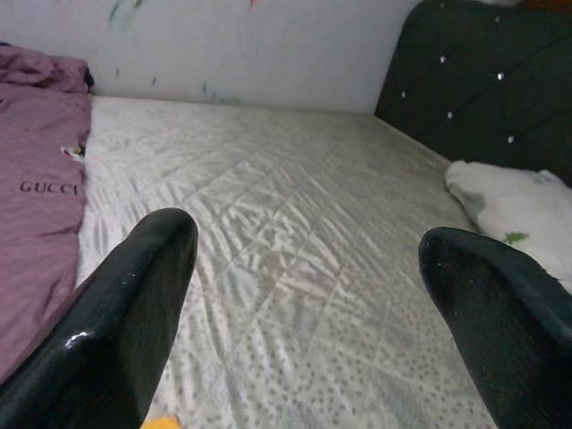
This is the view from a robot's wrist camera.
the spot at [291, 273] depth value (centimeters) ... 66
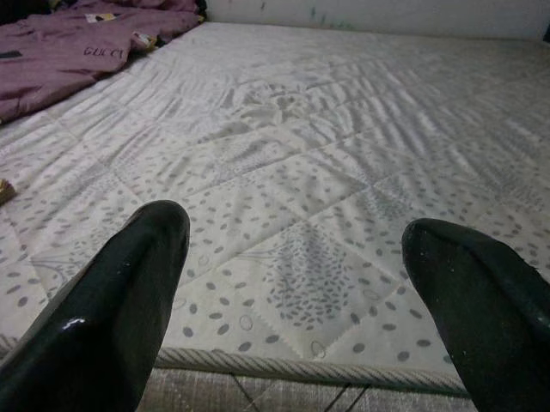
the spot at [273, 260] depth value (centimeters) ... 27
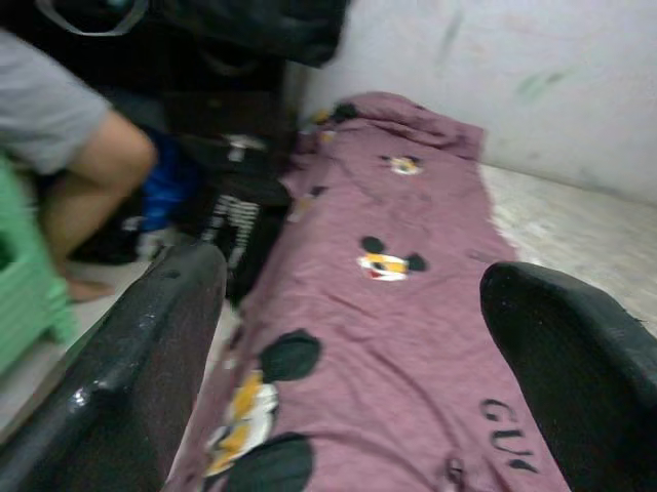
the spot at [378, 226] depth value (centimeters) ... 84
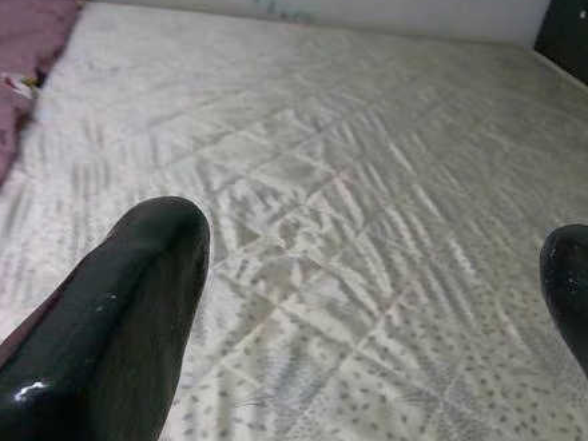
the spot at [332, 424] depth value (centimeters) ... 48
